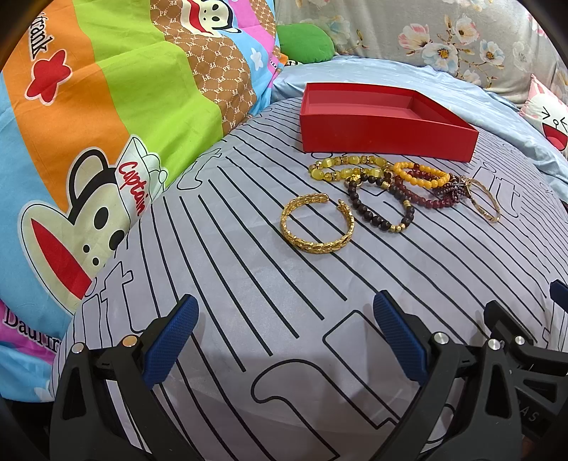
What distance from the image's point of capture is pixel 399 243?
0.493 feet

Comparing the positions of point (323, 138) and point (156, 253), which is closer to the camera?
point (156, 253)

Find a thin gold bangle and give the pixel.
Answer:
[486, 202]

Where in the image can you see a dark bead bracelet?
(382, 206)

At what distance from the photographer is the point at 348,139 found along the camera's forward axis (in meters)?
0.228

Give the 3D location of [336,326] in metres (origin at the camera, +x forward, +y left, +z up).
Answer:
(0.116, -0.031, -0.056)

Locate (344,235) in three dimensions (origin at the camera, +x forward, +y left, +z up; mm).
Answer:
(163, -47, -3)

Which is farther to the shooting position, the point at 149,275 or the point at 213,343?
the point at 149,275

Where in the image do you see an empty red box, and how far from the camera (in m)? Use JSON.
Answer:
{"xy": [387, 133], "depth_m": 0.212}

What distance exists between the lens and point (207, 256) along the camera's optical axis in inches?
6.44

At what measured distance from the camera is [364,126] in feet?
0.696

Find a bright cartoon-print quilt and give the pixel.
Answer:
[89, 124]

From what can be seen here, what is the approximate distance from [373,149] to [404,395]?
0.245 m

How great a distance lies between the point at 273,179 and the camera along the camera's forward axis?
22.0 cm

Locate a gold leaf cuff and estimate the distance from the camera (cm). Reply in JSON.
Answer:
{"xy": [317, 222], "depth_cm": 17.5}

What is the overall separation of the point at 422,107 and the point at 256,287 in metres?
0.442

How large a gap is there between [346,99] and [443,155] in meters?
0.255

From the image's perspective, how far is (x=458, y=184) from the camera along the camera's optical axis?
0.166 metres

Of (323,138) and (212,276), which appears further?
(323,138)

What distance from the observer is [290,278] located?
0.143 m

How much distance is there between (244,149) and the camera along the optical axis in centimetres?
27.7

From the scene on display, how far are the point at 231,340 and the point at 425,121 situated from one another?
0.923 feet

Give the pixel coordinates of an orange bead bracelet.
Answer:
(421, 174)
